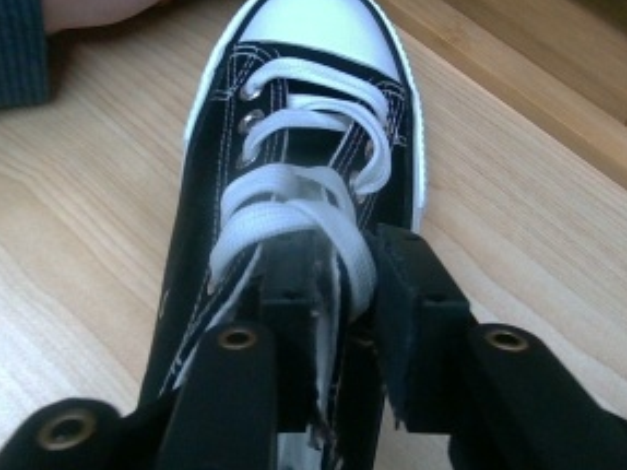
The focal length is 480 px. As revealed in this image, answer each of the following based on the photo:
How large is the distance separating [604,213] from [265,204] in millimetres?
178

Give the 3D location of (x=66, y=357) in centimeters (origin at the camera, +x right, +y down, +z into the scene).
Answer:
(-8.8, 4.4, 16.4)

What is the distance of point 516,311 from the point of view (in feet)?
0.630

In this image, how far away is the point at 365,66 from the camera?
0.556ft

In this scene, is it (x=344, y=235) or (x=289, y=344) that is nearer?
(x=289, y=344)

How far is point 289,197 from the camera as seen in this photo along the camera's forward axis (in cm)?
10.7

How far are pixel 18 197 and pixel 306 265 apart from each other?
0.497 feet

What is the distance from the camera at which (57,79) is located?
0.207 meters

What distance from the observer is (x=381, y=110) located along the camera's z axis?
16.4 cm

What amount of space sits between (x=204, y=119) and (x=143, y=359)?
0.087 meters

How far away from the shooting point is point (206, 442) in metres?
0.053

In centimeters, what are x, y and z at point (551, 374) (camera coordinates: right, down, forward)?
(3.2, 1.9, 6.5)

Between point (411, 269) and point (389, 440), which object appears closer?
point (411, 269)

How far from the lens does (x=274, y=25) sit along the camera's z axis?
0.171 metres

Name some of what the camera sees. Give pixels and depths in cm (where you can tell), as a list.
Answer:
- white lace [293,206]
- sneaker [315,123]: 14.4 cm

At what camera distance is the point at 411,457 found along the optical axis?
0.542 ft

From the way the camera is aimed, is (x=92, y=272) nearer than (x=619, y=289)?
Yes

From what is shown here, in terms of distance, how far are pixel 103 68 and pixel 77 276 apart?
98 mm
